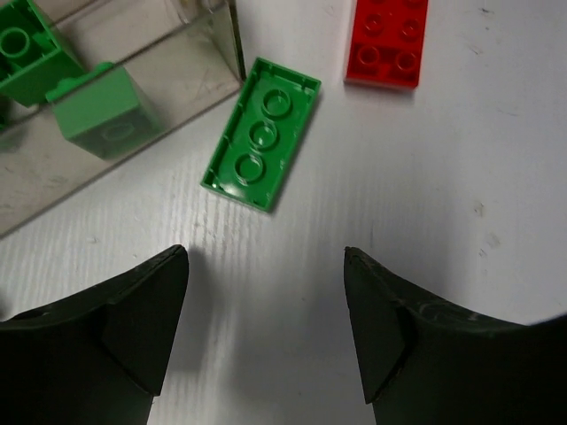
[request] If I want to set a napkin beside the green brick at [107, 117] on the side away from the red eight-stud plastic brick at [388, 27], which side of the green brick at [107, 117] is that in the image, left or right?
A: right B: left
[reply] B: left
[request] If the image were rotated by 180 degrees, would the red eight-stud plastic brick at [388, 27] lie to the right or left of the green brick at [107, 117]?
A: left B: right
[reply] A: left
